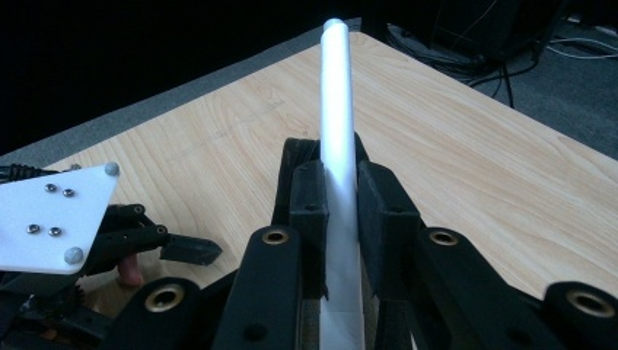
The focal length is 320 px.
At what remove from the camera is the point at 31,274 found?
0.134 metres

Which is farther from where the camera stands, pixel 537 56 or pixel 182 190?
pixel 537 56

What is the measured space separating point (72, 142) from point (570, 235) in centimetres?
143.3

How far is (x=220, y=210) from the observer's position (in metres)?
0.287

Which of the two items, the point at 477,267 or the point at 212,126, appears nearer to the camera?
the point at 477,267

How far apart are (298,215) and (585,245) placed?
281mm

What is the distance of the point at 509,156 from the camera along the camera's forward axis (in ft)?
1.010

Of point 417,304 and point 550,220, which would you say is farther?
point 550,220

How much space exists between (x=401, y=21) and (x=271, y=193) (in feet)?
4.801

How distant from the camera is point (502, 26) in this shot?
3.856 feet

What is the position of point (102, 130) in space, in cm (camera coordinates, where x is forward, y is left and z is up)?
(120.5, 78.7, 16.9)

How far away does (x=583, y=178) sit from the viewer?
287mm

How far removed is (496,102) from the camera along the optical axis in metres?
0.359

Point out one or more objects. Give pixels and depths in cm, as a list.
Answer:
- white pen (335, 102): 12.8 cm

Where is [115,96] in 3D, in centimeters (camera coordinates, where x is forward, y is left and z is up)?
(117.6, 72.0, 29.0)

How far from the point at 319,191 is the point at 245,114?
0.305 m

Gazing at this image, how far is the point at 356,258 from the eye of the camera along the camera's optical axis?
0.095 metres

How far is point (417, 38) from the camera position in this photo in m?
1.451
